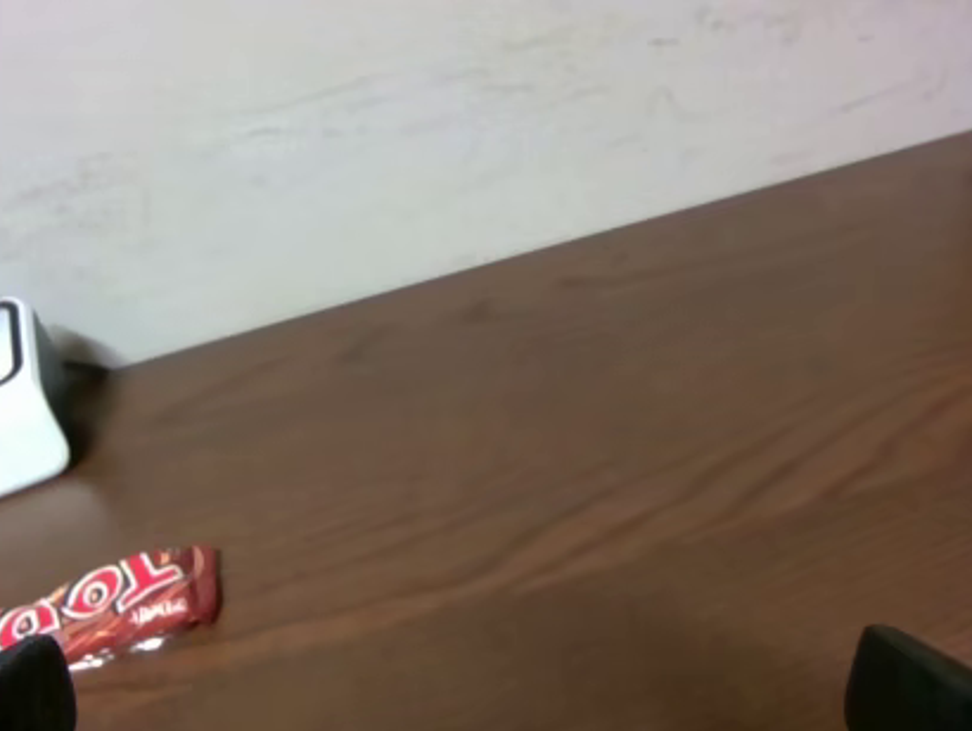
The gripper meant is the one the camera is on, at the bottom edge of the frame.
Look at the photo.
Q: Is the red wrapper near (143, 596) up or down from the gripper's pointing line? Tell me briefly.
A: Go down.
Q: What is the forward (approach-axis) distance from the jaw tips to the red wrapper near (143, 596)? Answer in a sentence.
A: The remaining forward travel before the fingers are even with the red wrapper near (143, 596) is 20.4cm.
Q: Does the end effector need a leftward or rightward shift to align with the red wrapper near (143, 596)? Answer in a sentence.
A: Horizontally, the red wrapper near (143, 596) is offset from the gripper to the left.
